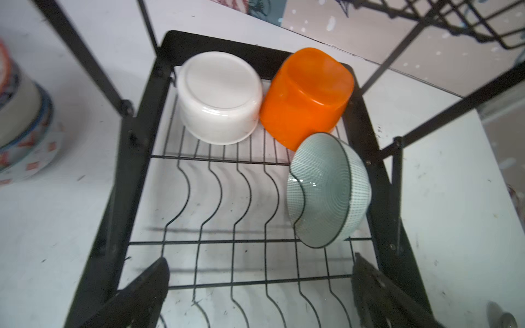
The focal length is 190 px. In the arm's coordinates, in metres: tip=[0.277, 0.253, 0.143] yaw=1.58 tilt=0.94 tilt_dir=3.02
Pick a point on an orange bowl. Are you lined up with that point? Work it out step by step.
Orange bowl: pixel (310, 90)
Where the gripper would land, going straight down: (238, 263)
Offset right in the picture: about 0.064 m
Offset up in the picture: about 0.159 m
Picture right, in the arm's axes = (cos(yaw), sin(yaw)) = (cos(1.58), sin(1.58)) = (-0.009, 1.000)
Picture up, in the arm's axes = (-sin(yaw), cos(yaw)) = (-1.000, -0.009)
Move = offset right * picture right + offset up * picture up = 0.064 * (-0.009, 1.000) + 0.159 * (-1.000, -0.009) = (-0.160, 0.063) m
Goal = tip + move = (0.277, 0.253) + (-0.160, 0.063) = (0.117, 0.316) m
Length of the move = sqrt((-0.160)^2 + 0.063^2) = 0.172 m
Lined up (within 0.02 m)? 0.172 >= 0.02, so no
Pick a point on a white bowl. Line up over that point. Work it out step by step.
White bowl: pixel (219, 85)
Where the gripper would land, going straight down: (238, 263)
Offset right in the picture: about -0.035 m
Offset up in the picture: about 0.172 m
Picture right, in the arm's axes = (cos(yaw), sin(yaw)) = (cos(1.58), sin(1.58)) = (-0.009, 1.000)
Picture up, in the arm's axes = (-sin(yaw), cos(yaw)) = (-1.000, -0.009)
Move = offset right * picture right + offset up * picture up = -0.035 * (-0.009, 1.000) + 0.172 * (-1.000, -0.009) = (-0.172, -0.037) m
Goal = tip + move = (0.277, 0.253) + (-0.172, -0.037) = (0.105, 0.216) m
Length of the move = sqrt((-0.172)^2 + (-0.037)^2) = 0.176 m
Lined up before moving (within 0.02 m)? 0.176 >= 0.02, so no
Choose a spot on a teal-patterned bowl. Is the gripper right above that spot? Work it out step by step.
Teal-patterned bowl: pixel (329, 189)
Where the gripper would land, going straight down: (238, 263)
Offset right in the picture: about 0.093 m
Offset up in the picture: about 0.067 m
Picture right, in the arm's axes = (cos(yaw), sin(yaw)) = (cos(1.58), sin(1.58)) = (-0.009, 1.000)
Picture up, in the arm's axes = (-sin(yaw), cos(yaw)) = (-1.000, -0.009)
Move = offset right * picture right + offset up * picture up = 0.093 * (-0.009, 1.000) + 0.067 * (-1.000, -0.009) = (-0.068, 0.092) m
Goal = tip + move = (0.277, 0.253) + (-0.068, 0.092) = (0.209, 0.345) m
Length of the move = sqrt((-0.068)^2 + 0.092^2) = 0.114 m
Lined up (within 0.02 m)? 0.114 >= 0.02, so no
